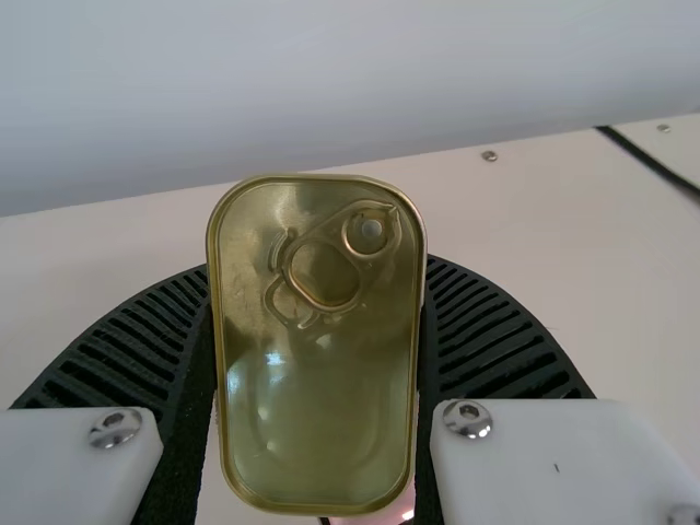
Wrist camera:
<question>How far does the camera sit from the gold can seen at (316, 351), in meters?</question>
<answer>Along the camera's viewing axis, the gold can seen at (316, 351) is 0.108 m out.</answer>
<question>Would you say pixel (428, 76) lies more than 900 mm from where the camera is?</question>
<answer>Nope</answer>
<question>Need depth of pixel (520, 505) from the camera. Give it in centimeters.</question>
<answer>The distance between the lens and pixel (520, 505) is 5.5 cm.</answer>
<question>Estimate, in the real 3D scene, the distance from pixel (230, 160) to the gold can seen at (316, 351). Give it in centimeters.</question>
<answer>As the crow flies, pixel (230, 160) to the gold can seen at (316, 351) is 28.0 cm.</answer>
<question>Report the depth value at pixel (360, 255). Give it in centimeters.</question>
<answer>Measured from the camera, pixel (360, 255) is 10.3 cm away.</answer>
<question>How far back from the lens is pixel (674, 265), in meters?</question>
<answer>Seen from the camera, pixel (674, 265) lies at a depth of 0.318 m.</answer>
